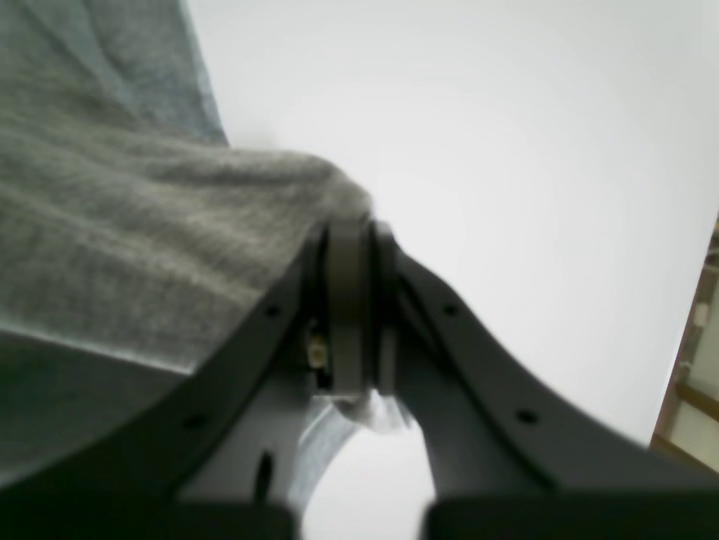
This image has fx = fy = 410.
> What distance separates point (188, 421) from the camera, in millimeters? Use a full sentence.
From the lens, point (188, 421) is about 59 millimeters away.
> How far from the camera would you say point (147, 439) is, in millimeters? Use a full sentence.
Measured from the camera, point (147, 439) is 56 millimeters away.
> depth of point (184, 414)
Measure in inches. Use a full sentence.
Point (184, 414) lies at roughly 2.4 inches from the camera.
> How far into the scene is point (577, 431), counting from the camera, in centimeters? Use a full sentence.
Point (577, 431) appears at a camera distance of 5.7 centimeters.
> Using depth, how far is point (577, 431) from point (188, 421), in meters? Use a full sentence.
The distance from point (577, 431) to point (188, 421) is 0.055 meters.
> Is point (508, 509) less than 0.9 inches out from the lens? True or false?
False
